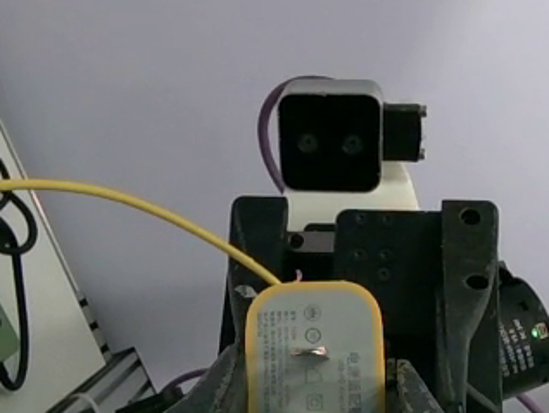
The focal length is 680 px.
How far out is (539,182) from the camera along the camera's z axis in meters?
0.814

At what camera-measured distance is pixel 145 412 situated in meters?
0.527

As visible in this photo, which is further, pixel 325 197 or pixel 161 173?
pixel 161 173

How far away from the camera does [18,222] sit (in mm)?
710

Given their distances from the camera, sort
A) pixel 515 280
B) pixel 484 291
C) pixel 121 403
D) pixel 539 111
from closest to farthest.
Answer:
pixel 484 291, pixel 515 280, pixel 121 403, pixel 539 111

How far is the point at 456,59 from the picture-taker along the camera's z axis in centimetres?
81.2

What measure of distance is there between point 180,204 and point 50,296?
0.649 feet

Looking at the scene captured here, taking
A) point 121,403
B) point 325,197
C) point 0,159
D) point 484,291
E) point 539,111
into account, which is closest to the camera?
point 484,291

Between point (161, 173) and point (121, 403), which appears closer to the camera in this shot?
point (121, 403)

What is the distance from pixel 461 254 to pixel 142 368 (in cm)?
69.4

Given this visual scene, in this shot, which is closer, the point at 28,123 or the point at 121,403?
the point at 121,403

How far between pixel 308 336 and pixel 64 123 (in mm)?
768

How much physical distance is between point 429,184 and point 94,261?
42.0cm

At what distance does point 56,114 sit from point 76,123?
0.026 m

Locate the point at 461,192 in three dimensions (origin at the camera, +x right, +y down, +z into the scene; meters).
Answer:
(0.231, -0.017, 0.821)

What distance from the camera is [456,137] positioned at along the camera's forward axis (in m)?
0.816

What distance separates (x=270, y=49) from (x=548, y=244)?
41.5 cm

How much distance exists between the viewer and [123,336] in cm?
85.6

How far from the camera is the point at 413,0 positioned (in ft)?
2.664

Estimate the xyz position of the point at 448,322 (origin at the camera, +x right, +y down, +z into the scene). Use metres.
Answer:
(0.052, 0.034, 0.196)

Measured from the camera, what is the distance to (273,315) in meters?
0.135

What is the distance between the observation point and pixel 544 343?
0.994ft

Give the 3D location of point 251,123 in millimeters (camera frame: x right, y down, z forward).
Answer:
(-26, -97, 832)
